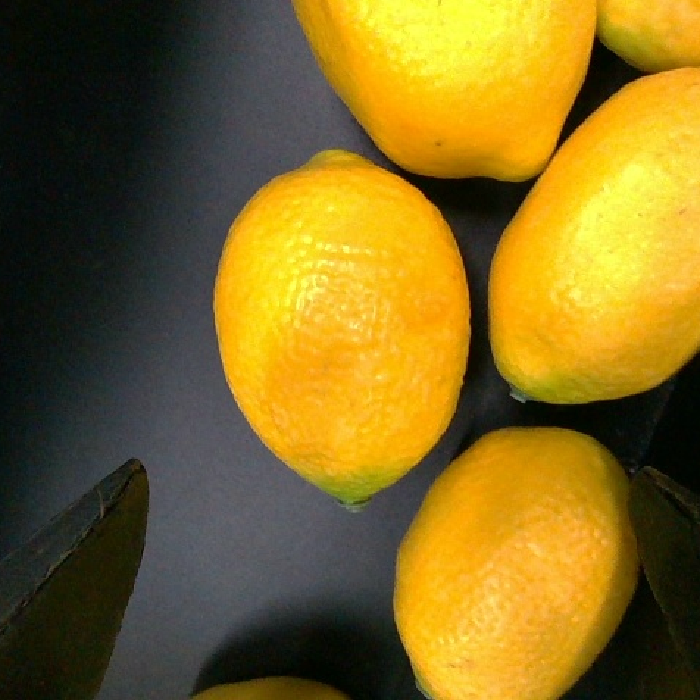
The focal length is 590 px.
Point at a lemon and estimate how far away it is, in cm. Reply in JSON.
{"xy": [344, 302], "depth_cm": 12.3}
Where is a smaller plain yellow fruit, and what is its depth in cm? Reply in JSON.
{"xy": [518, 568], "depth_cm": 13.0}
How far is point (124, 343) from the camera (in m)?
0.202
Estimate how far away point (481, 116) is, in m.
0.121
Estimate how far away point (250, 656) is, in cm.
20.4
